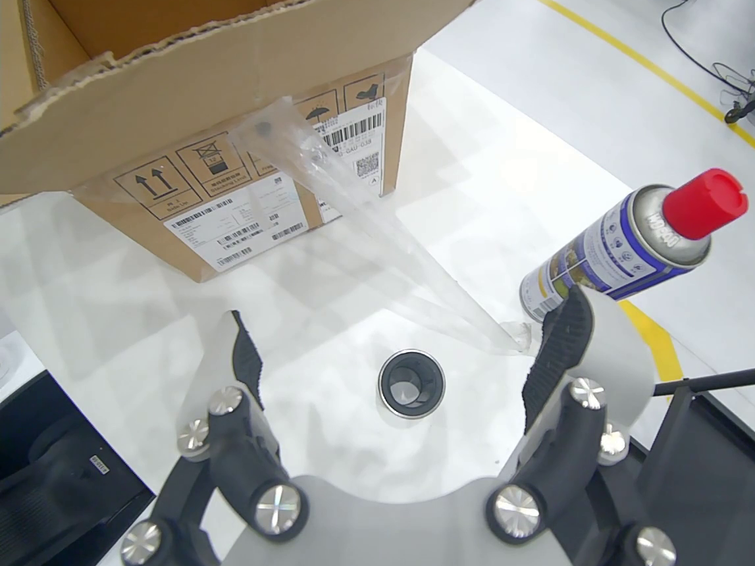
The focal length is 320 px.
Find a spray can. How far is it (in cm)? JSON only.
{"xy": [653, 237], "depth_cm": 18.8}
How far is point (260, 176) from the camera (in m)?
0.234
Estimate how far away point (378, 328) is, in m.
0.319
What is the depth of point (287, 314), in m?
0.314
